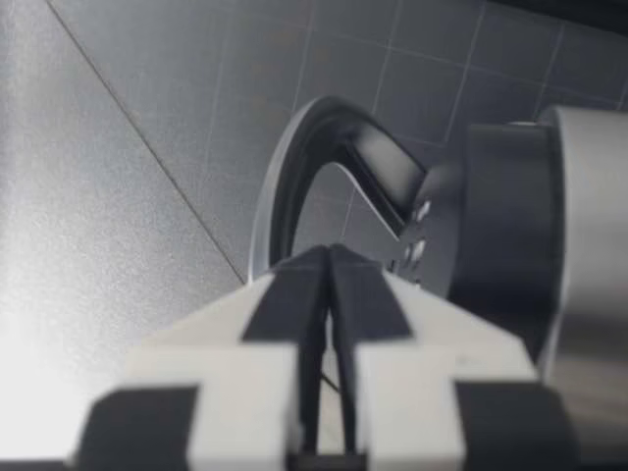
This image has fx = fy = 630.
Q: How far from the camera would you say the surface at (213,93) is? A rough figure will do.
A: 39 centimetres
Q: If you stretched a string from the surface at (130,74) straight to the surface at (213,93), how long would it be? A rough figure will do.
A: 5 centimetres
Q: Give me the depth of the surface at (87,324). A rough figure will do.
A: 44 centimetres
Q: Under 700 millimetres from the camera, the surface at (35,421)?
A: yes
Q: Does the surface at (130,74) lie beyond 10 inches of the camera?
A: yes
